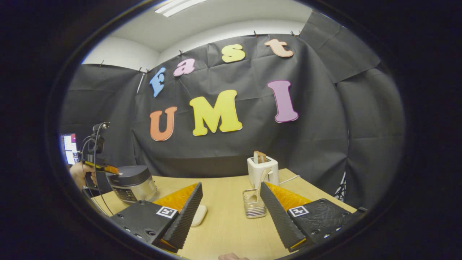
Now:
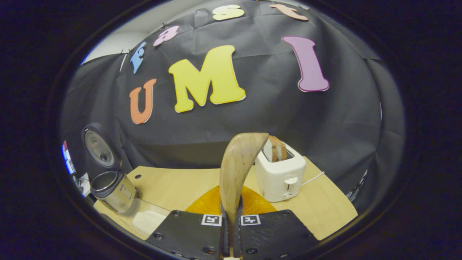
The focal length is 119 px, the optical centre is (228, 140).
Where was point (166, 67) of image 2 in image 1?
[187, 99]
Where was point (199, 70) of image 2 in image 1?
[212, 107]
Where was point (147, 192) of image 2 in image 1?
[163, 192]
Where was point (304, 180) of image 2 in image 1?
[283, 179]
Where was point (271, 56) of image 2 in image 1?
[259, 98]
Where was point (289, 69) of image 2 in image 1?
[270, 107]
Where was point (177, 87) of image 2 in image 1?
[195, 117]
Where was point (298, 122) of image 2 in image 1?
[277, 143]
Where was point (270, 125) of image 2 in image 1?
[257, 146]
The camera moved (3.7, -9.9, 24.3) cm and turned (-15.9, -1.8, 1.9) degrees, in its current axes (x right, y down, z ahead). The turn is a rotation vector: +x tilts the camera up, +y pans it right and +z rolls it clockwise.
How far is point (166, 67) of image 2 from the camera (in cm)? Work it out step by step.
In image 1: (187, 99)
Lens distortion: too large to triangulate
Depth by eye ≈ 48.0 cm
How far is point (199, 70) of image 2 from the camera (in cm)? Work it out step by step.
In image 1: (212, 107)
Lens distortion: too large to triangulate
Depth by eye ≈ 44.1 cm
